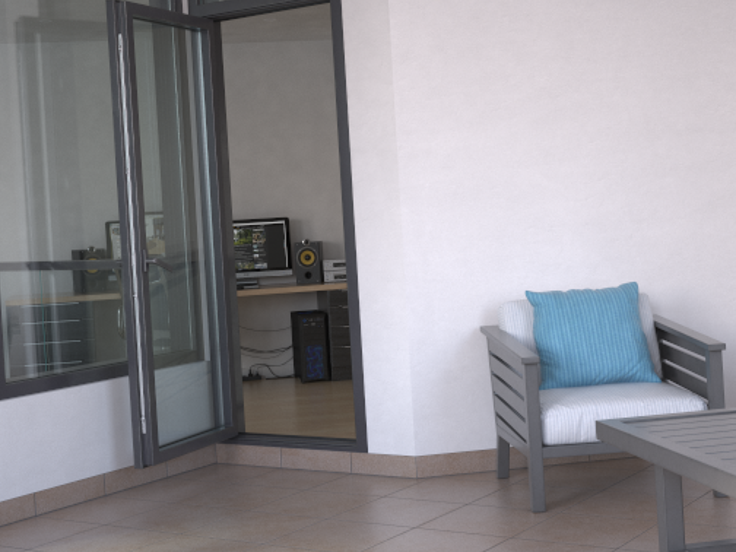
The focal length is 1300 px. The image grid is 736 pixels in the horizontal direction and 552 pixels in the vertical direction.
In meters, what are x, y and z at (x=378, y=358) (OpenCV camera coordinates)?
(0.05, 0.37, 5.77)

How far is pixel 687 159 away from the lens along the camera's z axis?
5.90 meters

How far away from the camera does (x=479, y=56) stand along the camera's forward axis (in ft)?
18.7

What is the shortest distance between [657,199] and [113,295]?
8.24 ft

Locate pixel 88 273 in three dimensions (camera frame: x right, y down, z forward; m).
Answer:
(-1.24, -0.01, 5.75)

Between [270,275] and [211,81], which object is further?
[270,275]

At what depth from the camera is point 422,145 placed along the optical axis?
18.6 feet

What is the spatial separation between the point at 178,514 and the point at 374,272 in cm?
135

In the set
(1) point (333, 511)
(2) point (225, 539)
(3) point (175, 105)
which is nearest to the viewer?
(2) point (225, 539)

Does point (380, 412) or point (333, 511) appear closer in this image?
point (333, 511)

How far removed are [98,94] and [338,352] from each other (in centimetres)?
446

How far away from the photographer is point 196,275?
6045 mm

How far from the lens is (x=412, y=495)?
5.38 m

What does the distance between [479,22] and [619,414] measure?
1.85 metres

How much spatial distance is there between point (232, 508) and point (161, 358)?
81cm

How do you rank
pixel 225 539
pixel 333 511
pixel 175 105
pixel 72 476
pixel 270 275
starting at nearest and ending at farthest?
pixel 225 539 < pixel 333 511 < pixel 72 476 < pixel 175 105 < pixel 270 275

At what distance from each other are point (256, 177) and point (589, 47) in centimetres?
496

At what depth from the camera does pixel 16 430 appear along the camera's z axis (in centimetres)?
532

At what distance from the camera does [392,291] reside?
5.71 meters

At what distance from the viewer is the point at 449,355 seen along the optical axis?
5720mm

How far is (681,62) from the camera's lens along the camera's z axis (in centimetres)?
588

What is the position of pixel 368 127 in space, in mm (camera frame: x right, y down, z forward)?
(3, -657, 5716)

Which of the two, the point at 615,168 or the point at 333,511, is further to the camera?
the point at 615,168
